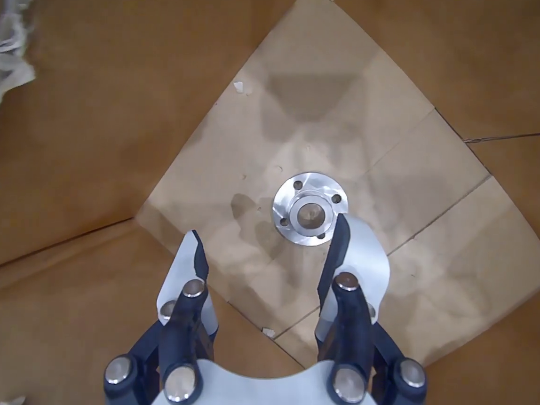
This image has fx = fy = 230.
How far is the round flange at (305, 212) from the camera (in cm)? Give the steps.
Actual span ≈ 5.7 cm
Edge pixels: (289, 239), (327, 176)
Apparent span = √((327 − 289)² + (239 − 176)²) = 74 px
Distance = focal length × actual span ÷ apparent span = 230 × 5.7 ÷ 74 = 17.7 cm
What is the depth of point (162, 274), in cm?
19.1
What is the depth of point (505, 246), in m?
0.172
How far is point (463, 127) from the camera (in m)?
0.148
